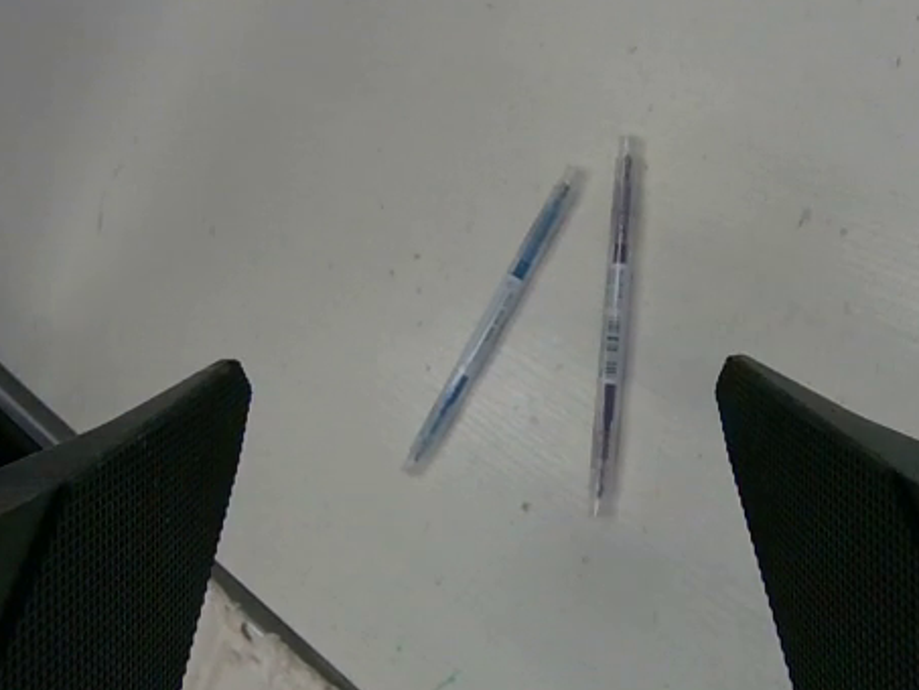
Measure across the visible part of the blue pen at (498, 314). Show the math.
True size ≈ 15.2 cm
Edge pixels: (412, 470), (577, 172)
Apparent size = √((577 - 412)² + (470 - 172)²) = 341 px
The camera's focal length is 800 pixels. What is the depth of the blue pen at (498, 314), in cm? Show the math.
Distance = focal length × true size / apparent size = 800 × 15.2 / 341 = 35.7 cm
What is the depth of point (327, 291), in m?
0.396
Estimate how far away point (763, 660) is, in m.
0.284
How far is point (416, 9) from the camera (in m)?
0.393
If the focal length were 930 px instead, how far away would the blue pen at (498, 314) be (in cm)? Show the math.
Distance = focal length × true size / apparent size = 930 × 15.2 / 341 = 41.5 cm
